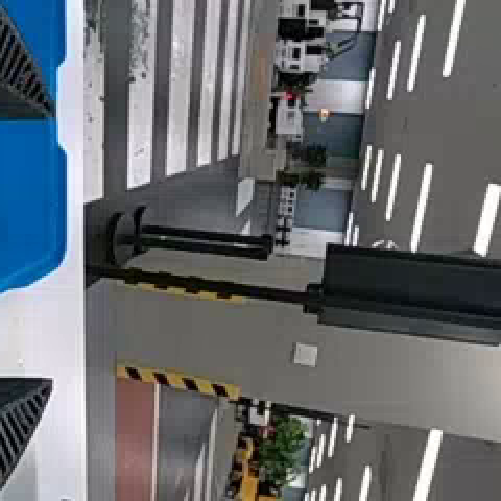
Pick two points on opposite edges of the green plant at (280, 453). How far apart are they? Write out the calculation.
Physical size ≈ 84.8 cm
Edge pixels: (259, 449), (296, 456)
Size in pixels = √((296 - 259)² + (456 - 449)²) = 38 px
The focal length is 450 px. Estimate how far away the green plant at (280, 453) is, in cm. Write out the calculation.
Depth = focal length × physical size / size in pixels = 450 × 84.8 / 38 = 1004.2 cm
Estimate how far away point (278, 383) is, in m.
2.66
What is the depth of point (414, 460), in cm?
503.5
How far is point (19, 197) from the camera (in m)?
0.45
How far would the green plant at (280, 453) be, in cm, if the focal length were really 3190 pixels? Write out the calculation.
Depth = focal length × physical size / size in pixels = 3190 × 84.8 / 38 = 7118.7 cm
